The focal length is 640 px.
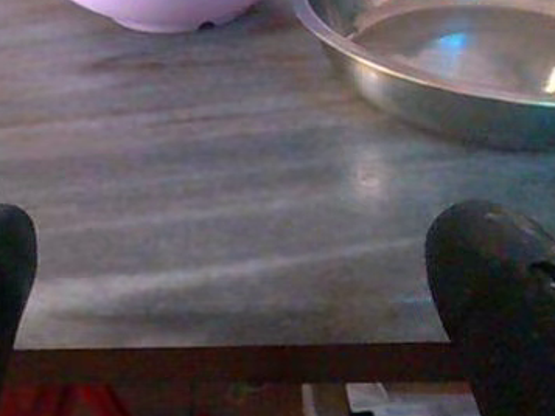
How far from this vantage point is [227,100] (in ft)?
0.69

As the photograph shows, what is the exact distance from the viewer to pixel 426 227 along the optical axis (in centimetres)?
16.7

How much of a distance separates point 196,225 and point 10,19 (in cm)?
16.4

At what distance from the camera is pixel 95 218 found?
0.17m

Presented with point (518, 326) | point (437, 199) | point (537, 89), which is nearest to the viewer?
point (518, 326)

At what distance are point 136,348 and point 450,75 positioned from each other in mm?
143

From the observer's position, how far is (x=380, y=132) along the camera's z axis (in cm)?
19.7

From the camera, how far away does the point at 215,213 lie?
16.9cm

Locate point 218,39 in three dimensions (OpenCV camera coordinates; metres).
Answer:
(-0.023, -0.066, 0.244)

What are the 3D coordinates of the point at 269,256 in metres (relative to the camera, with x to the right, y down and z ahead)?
(-0.002, 0.012, 0.158)

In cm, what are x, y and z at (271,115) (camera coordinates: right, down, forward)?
(-0.2, -3.0, 20.5)

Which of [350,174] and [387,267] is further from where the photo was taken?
[350,174]

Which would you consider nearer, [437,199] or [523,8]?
[437,199]

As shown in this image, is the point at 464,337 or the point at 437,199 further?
the point at 437,199

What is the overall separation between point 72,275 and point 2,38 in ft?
0.48

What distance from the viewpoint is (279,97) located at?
0.699ft

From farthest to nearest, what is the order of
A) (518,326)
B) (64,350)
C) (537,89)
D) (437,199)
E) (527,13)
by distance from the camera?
(527,13), (537,89), (437,199), (64,350), (518,326)

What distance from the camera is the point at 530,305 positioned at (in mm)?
76

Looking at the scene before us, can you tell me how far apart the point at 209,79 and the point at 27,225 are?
0.14 m

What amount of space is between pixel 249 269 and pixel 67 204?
0.06 m

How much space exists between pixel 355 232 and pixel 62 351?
79 millimetres

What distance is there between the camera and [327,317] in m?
0.15

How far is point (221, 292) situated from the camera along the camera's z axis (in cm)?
15.0
